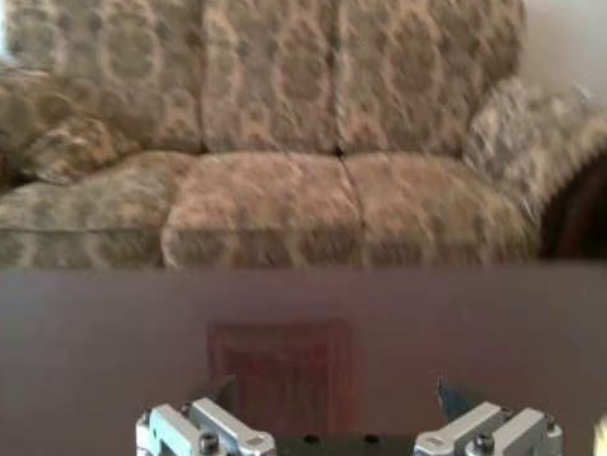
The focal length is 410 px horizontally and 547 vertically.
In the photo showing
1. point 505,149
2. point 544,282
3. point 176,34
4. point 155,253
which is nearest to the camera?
point 544,282

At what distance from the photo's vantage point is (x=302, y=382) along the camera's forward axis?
1.821 ft

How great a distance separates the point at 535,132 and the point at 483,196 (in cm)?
23.4

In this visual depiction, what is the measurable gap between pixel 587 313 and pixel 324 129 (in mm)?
1141

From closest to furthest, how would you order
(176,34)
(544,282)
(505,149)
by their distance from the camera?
(544,282)
(505,149)
(176,34)

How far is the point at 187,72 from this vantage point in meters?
1.64

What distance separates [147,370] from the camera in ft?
1.87

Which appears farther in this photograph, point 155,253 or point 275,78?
point 275,78

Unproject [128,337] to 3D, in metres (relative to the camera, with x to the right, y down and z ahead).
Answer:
(-0.269, 0.127, 0.629)

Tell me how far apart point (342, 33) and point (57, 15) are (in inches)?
42.63

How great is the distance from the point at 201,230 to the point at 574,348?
877mm

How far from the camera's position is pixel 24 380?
54.8 centimetres

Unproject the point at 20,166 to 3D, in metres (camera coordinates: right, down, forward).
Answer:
(-0.864, -0.141, 1.271)

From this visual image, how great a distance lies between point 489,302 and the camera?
28.46 inches

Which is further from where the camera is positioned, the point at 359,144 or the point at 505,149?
the point at 359,144

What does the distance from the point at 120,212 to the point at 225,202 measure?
28.7cm

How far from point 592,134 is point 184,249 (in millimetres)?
1150

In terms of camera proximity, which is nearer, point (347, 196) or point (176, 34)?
point (347, 196)

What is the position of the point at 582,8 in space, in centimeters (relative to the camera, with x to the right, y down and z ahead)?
(130.4, -76.9, 192.2)

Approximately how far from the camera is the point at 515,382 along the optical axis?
0.56m

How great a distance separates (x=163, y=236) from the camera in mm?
1152

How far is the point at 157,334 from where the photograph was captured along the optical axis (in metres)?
0.64

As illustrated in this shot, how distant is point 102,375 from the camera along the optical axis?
0.56 meters
